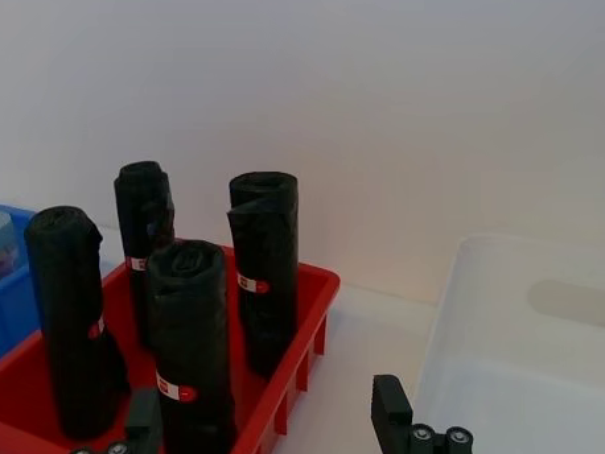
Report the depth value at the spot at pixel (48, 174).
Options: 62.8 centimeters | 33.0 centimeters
62.8 centimeters
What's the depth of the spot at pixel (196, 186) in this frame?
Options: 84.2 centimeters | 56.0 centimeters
56.0 centimeters
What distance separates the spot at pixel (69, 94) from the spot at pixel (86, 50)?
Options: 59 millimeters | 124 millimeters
59 millimeters
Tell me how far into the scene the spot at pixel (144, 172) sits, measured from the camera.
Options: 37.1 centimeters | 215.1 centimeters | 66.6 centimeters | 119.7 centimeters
37.1 centimeters
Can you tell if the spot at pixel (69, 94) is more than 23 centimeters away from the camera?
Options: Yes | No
Yes
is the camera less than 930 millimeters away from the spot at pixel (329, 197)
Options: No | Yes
Yes
